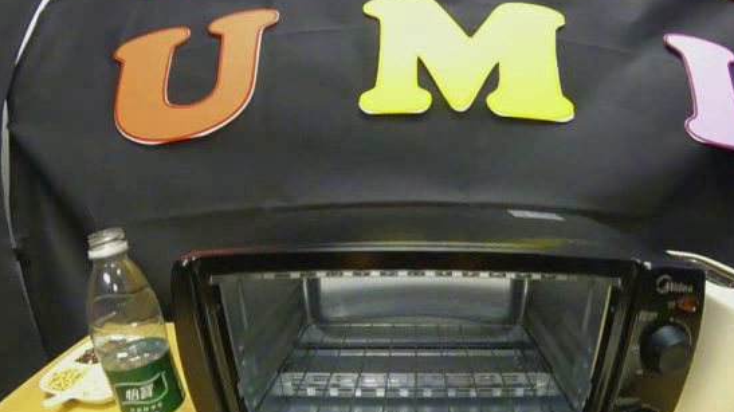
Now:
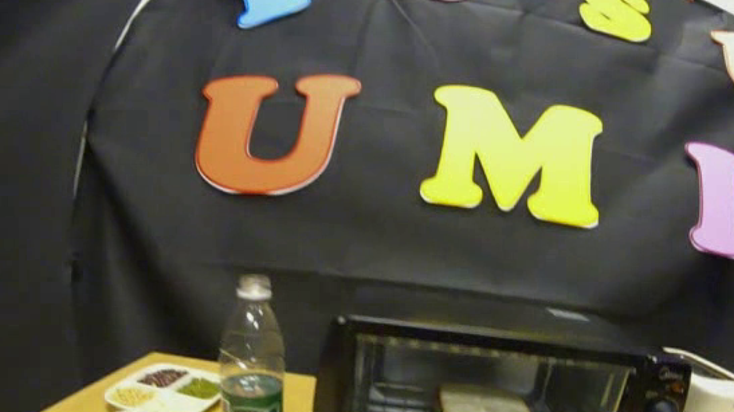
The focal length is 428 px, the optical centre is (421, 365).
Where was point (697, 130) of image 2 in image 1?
[676, 22]
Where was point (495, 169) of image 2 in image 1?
[443, 71]
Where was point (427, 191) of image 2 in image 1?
[367, 103]
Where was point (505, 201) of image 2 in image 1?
[459, 102]
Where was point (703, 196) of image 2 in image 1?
[695, 87]
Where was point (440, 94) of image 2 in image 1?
[370, 7]
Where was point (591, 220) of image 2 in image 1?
[565, 114]
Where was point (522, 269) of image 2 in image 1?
[492, 173]
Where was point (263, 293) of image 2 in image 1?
[115, 250]
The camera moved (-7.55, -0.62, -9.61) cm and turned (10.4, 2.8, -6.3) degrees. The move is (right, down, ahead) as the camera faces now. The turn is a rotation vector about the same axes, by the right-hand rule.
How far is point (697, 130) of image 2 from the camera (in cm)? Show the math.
Same point in image 1: (676, 22)
Lens distortion: too large to triangulate
Depth ≈ 64.4 cm
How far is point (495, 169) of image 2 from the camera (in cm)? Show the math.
Same point in image 1: (443, 71)
Lens distortion: too large to triangulate
Depth ≈ 68.9 cm
